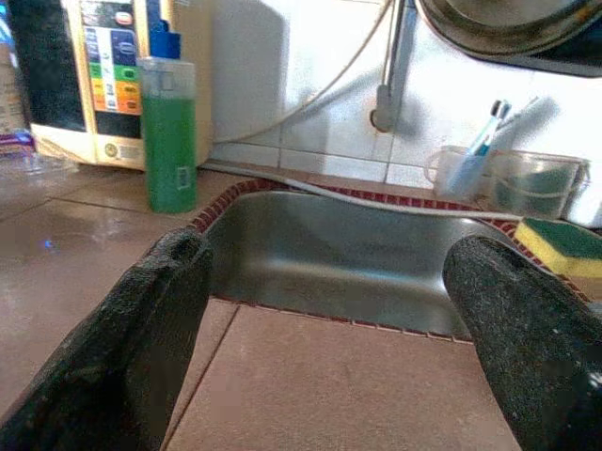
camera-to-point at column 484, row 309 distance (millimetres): 85
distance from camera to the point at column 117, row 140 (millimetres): 504
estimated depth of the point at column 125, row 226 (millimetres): 410
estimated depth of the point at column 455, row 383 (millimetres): 247
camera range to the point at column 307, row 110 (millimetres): 632
